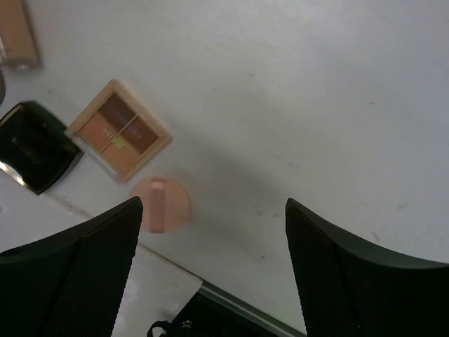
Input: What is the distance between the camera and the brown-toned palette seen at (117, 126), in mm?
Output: roughly 241 mm
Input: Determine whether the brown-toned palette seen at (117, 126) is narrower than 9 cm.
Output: yes
